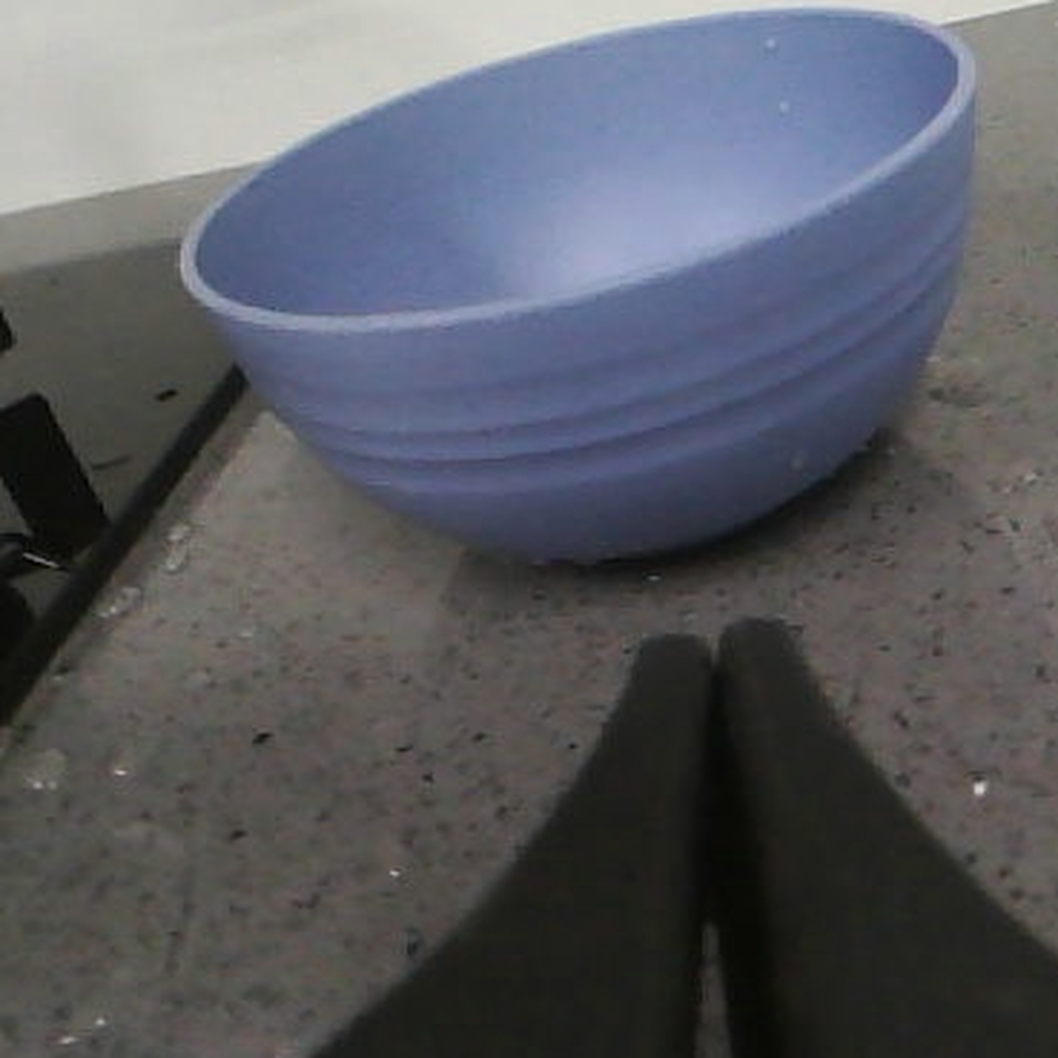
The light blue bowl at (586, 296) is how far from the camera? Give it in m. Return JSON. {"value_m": 0.198}
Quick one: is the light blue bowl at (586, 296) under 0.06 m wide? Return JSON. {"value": false}
